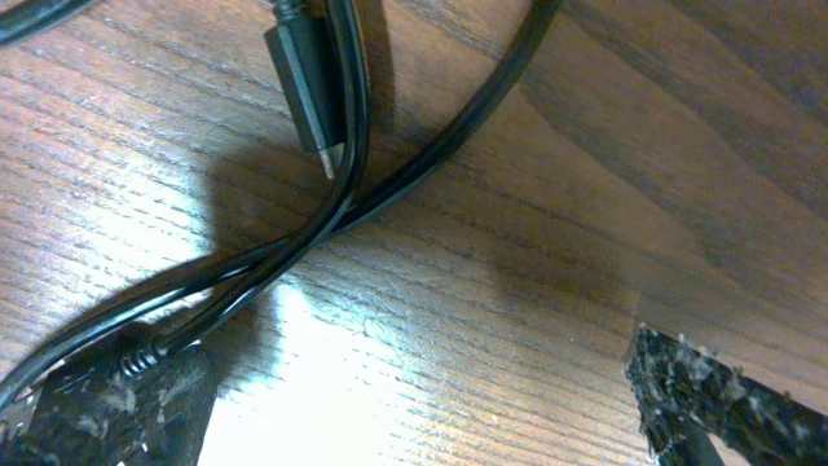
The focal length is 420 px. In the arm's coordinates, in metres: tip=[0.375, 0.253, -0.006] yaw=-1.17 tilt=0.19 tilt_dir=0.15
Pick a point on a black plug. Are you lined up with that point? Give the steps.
Black plug: at (300, 44)
Spot straight below the gripper: (408, 369)
Offset right in the picture ≈ -0.020 m
Offset up in the picture ≈ 0.071 m
Picture right, in the arm's axes = (cos(yaw), sin(yaw)) = (cos(-1.17), sin(-1.17)) = (0.390, -0.921)
Picture up, in the arm's axes = (-sin(yaw), cos(yaw)) = (0.921, 0.390)
Move = offset right × picture right + offset up × picture up = -0.020 × (0.390, -0.921) + 0.071 × (0.921, 0.390) = (0.058, 0.046) m
Target = tip + move = (0.375, 0.253) + (0.058, 0.046) = (0.433, 0.299) m
Length of the move = √(0.058² + 0.046²) = 0.074 m
Lined up (within 0.02 m)? 0.074 ≥ 0.02, so no
